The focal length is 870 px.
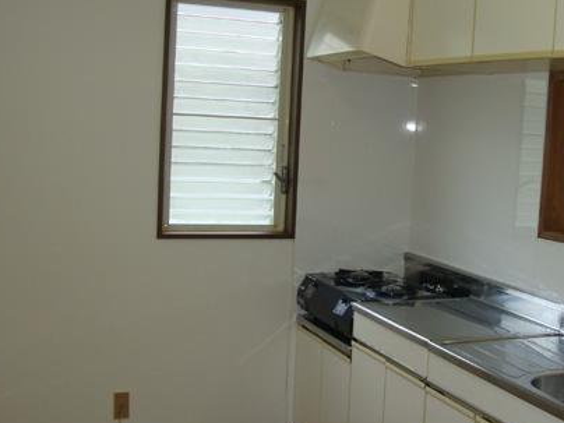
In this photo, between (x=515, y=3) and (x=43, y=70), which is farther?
(x=43, y=70)

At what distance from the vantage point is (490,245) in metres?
3.56

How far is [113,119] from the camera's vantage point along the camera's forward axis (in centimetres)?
389

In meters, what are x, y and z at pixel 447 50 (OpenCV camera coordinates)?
(0.60, -0.58, 3.13)

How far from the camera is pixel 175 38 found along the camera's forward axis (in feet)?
13.0

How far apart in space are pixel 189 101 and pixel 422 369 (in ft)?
5.72

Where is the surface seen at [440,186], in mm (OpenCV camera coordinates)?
(735, -117, 3985)

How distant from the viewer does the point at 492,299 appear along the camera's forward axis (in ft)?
11.5

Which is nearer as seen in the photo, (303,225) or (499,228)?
(499,228)

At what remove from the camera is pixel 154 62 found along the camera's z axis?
391 centimetres

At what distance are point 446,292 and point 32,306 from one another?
71.2 inches

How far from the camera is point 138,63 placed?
390cm

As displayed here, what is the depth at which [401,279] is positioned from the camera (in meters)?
4.12

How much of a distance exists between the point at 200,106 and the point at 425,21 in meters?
1.20

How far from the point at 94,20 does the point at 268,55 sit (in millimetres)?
793

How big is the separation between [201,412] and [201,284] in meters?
0.62

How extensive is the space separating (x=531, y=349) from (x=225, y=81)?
195cm

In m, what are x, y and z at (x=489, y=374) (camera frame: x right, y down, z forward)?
(0.62, 0.49, 2.54)

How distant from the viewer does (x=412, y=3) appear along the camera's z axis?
339cm

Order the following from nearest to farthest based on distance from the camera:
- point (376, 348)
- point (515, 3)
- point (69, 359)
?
point (515, 3) < point (376, 348) < point (69, 359)

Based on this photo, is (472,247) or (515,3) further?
(472,247)

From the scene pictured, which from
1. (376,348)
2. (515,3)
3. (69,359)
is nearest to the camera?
(515,3)

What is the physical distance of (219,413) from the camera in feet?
13.7
